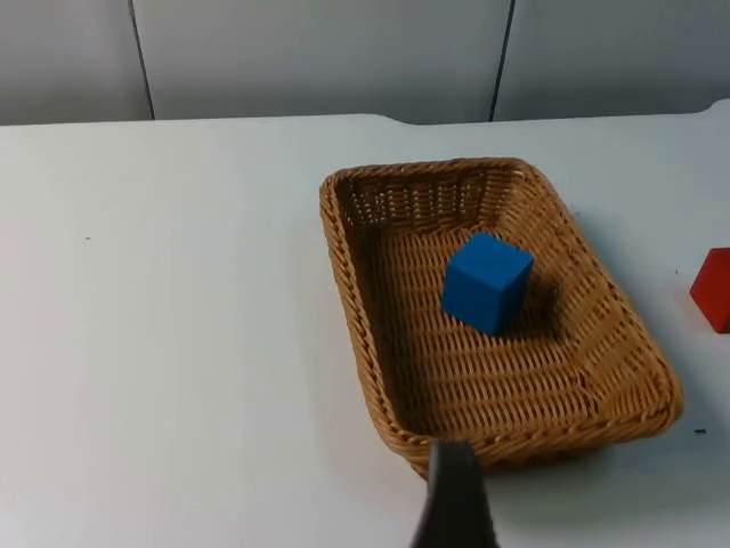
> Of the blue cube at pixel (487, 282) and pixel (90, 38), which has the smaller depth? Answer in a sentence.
Checking the blue cube at pixel (487, 282) against pixel (90, 38), the one with less depth is the blue cube at pixel (487, 282).
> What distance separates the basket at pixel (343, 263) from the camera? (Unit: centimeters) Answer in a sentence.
Seen from the camera, the basket at pixel (343, 263) lies at a depth of 52.1 cm.
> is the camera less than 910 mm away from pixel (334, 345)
yes
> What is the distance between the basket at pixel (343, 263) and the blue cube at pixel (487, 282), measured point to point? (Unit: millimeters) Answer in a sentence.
The real-world distance between the basket at pixel (343, 263) and the blue cube at pixel (487, 282) is approximately 107 mm.
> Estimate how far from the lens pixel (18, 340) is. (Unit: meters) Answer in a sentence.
The estimated depth of pixel (18, 340) from the camera is 0.540 m.
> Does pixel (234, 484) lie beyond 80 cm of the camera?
no
